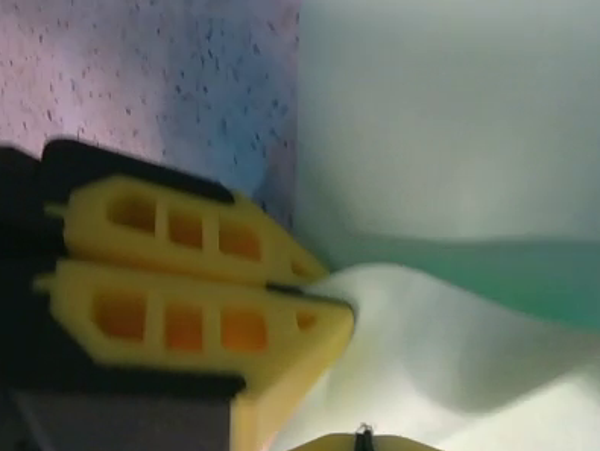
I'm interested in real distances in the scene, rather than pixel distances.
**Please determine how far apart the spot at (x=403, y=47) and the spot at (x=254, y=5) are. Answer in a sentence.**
The actual distance between the spot at (x=403, y=47) and the spot at (x=254, y=5) is close to 4.6 cm.

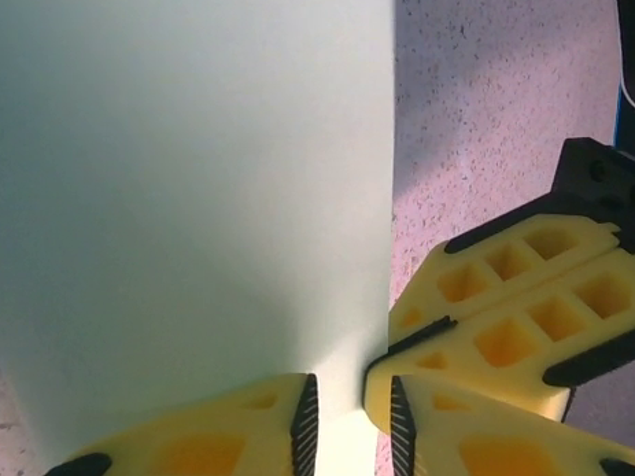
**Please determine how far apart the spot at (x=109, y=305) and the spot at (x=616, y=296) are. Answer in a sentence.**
The actual distance between the spot at (x=109, y=305) and the spot at (x=616, y=296) is close to 9.7 cm.

